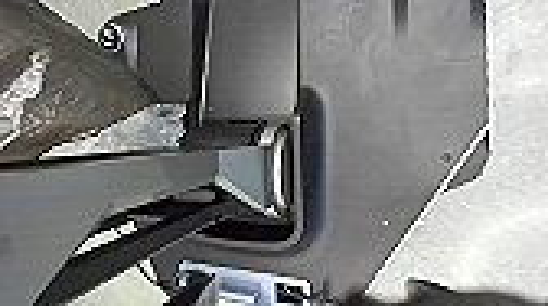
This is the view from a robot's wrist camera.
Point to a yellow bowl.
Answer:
no yellow bowl in view
